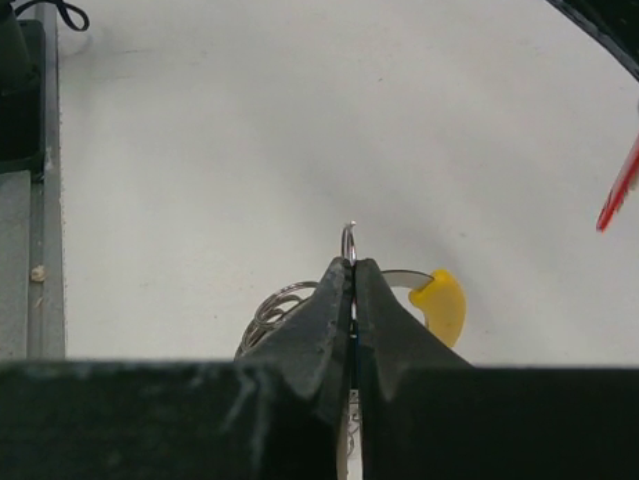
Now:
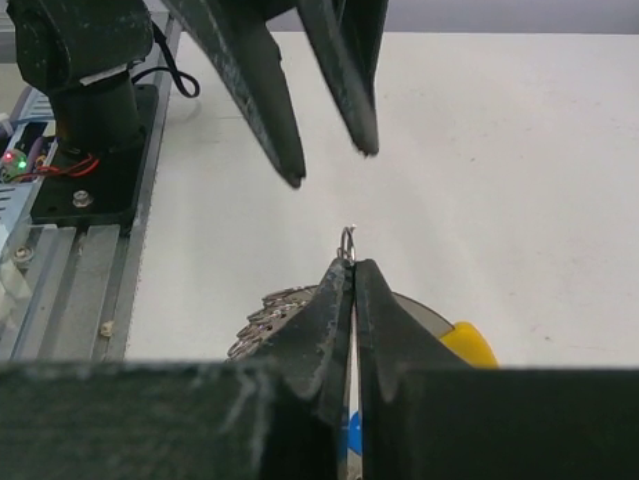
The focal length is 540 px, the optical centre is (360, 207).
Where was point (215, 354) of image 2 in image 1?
[157, 284]
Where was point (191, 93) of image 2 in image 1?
[79, 26]
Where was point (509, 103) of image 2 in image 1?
[410, 22]
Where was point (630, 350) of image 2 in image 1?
[532, 238]
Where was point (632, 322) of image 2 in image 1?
[533, 214]
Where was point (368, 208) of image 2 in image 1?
[287, 132]
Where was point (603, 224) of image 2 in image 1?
[503, 131]
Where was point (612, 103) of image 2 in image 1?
[503, 18]
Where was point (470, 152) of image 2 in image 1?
[378, 73]
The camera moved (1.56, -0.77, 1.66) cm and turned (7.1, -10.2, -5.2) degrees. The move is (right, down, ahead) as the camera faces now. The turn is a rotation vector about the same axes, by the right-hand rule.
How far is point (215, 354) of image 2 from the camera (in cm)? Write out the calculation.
In image 1: (157, 284)
Lens distortion: small
Corrected for the turn = (157, 284) rotated by (-7.1, 10.2, 5.2) degrees = (249, 334)
Parallax in x = 249 − 215 = 34 px
Pixels from centre = 249 − 360 = -111 px
Depth = (focal length × move right − pixels from centre × move ahead) / parallax = (540 × 1.56 − (-111) × 1.66) / 34 = (842.4 − (-184.26)) / 34 = 1026.66 / 34 = 30.2 cm
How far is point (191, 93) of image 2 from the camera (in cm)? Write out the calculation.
In image 1: (79, 26)
Lens distortion: small
Corrected for the turn = (79, 26) rotated by (-7.1, 10.2, 5.2) degrees = (211, 89)
Parallax in x = 211 − 191 = 20 px
Pixels from centre = 211 − 360 = -149 px
Depth = (focal length × move right − pixels from centre × move ahead) / parallax = (540 × 1.56 − (-149) × 1.66) / 20 = (842.4 − (-247.34)) / 20 = 1089.74 / 20 = 54.5 cm
